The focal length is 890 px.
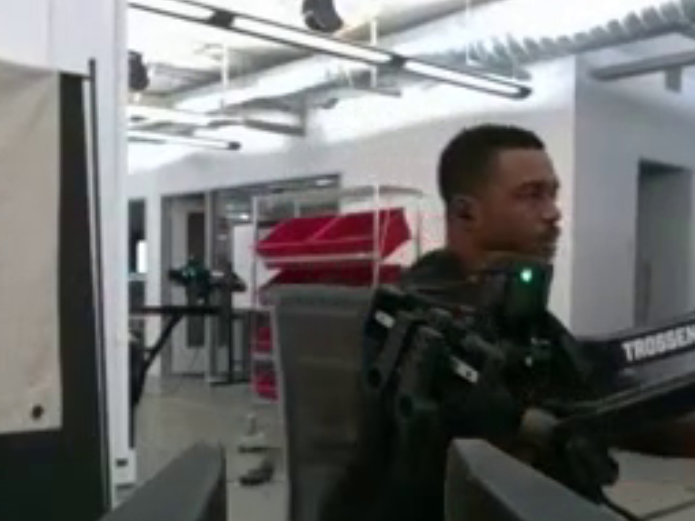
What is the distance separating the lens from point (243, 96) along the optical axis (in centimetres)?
539.7

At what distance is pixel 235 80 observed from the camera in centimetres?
540.7

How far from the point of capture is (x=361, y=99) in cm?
552.9

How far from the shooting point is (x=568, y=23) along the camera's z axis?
5.03 metres

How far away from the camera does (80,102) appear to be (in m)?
2.43

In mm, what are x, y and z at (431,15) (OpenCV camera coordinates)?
(468, -1395, 5222)

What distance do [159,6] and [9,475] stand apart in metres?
2.88

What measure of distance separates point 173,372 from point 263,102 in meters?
1.73

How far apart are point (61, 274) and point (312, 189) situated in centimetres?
313.0

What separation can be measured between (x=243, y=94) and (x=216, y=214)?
747mm

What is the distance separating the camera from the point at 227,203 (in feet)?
17.60

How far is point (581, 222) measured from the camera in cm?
550.7

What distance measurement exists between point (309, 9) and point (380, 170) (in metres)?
1.07

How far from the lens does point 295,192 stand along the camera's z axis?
17.658 feet

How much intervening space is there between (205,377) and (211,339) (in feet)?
0.73

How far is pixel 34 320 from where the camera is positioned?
2245 millimetres

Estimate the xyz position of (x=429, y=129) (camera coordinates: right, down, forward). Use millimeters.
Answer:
(483, -789, 5531)

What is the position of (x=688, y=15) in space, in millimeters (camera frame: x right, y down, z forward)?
(1738, -1253, 4807)
